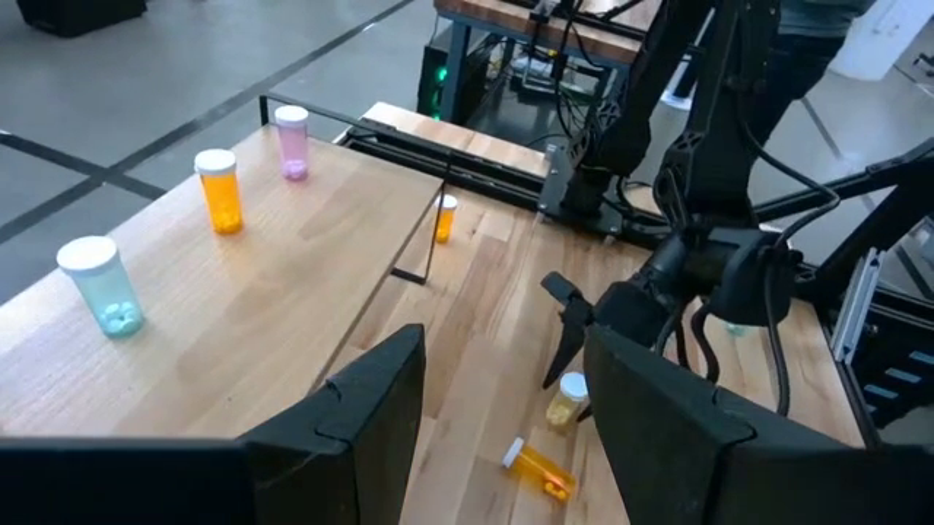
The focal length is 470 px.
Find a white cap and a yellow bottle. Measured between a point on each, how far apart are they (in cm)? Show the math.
White cap: pixel (215, 161), depth ≈ 33.2 cm
Yellow bottle: pixel (536, 468), depth ≈ 41.6 cm
Gap across the image ≈ 34.8 cm
Depth gap = 41.6 - 33.2 = 8.4 cm
Straight-line distance = sqrt(gap across the image^2 + depth gap^2) = sqrt(34.8^2 + 8.4^2) = 35.8 cm
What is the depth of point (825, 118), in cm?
345.4
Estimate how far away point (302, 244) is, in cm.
37.4
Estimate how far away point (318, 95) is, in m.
2.546
